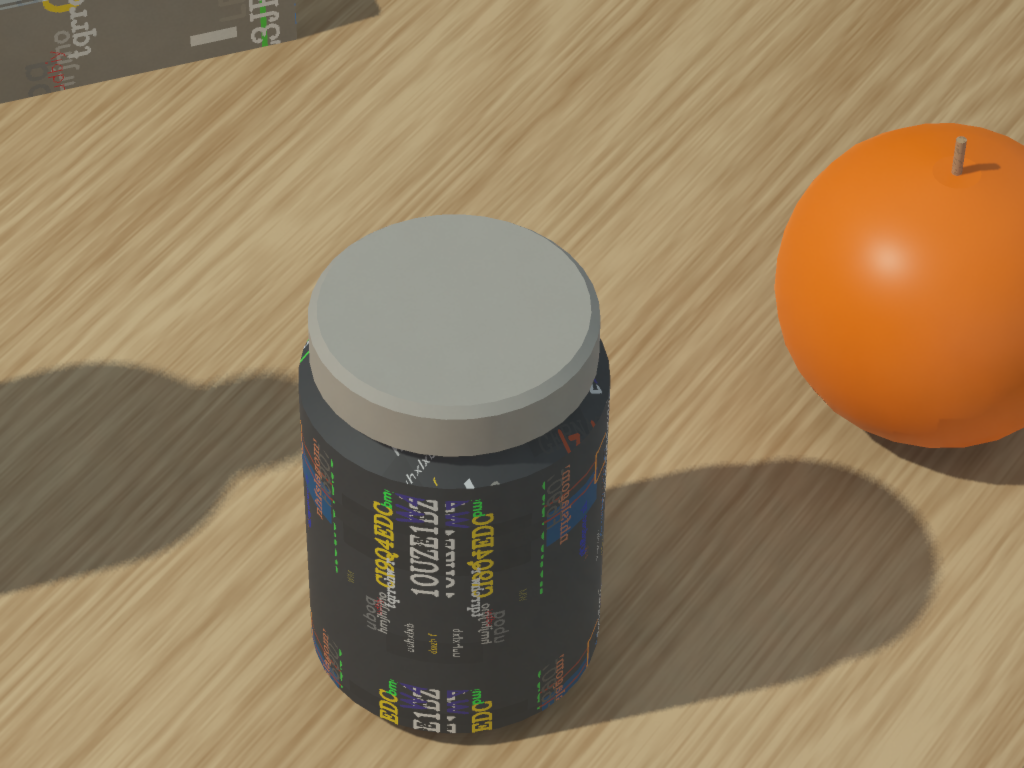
Guess how far pixel 629,211 is from the lens. (in inches) Format: JSON
Answer:
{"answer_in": 33.7}
Length of the straight line joining pixel 401,658 and pixel 414,692, in inches? Format: JSON
Answer:
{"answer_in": 0.4}
Let me check the distance from pixel 297,421 to the jar at 454,471. (in inches) Format: JSON
Answer:
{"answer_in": 5.5}
Tell me the distance from the camera to the jar at 454,471. (in inches) Format: JSON
Answer:
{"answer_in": 26.2}
how far is pixel 253,114 from pixel 780,270 in real life
(in inches) Format: JSON
Answer:
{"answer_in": 7.0}
closest to cam between pixel 253,114 and pixel 414,692? Format: JSON
Answer:
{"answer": "pixel 414,692"}
